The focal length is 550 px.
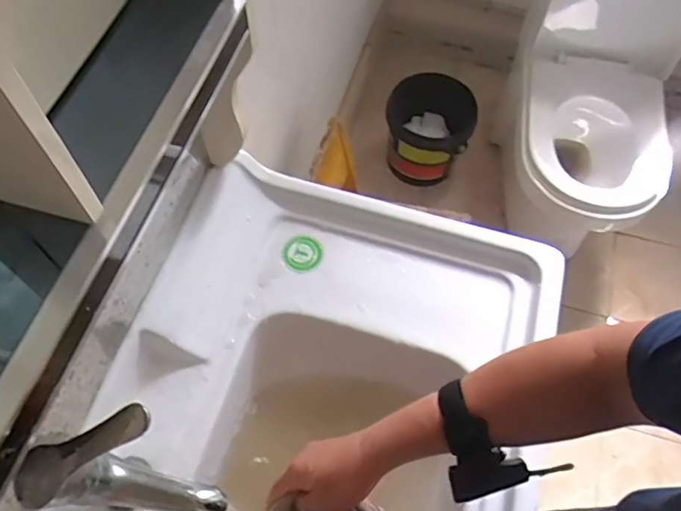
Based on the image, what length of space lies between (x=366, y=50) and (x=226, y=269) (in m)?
1.230

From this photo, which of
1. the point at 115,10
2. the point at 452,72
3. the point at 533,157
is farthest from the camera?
the point at 452,72

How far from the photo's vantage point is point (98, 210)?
33.9 centimetres

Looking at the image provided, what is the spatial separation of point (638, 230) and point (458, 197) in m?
0.513

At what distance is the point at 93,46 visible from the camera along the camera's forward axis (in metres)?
0.419

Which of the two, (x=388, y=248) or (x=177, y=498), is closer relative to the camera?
(x=177, y=498)

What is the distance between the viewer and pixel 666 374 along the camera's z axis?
0.352 m

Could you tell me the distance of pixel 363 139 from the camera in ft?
6.092

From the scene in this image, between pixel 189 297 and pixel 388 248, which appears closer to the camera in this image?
pixel 189 297

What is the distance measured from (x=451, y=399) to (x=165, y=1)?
0.409 m

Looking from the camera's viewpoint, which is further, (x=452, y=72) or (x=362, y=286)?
(x=452, y=72)

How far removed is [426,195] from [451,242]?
1.051 m

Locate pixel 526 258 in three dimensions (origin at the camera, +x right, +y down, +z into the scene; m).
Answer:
(0.232, 0.003, 0.679)

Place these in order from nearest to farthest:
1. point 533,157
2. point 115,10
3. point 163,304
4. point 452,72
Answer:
point 115,10, point 163,304, point 533,157, point 452,72

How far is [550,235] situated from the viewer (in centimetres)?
153.5

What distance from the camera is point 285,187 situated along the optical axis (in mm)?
713

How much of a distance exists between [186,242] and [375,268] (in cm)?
23.4

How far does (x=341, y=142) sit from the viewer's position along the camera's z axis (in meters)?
1.146

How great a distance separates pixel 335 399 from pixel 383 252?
19.5 centimetres

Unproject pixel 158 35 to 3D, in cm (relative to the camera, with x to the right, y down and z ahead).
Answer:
(-14.5, -17.5, 43.5)

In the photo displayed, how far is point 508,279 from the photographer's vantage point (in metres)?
0.688

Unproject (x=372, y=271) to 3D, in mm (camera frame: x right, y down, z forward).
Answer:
(41, 20, 695)

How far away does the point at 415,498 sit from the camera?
616 millimetres
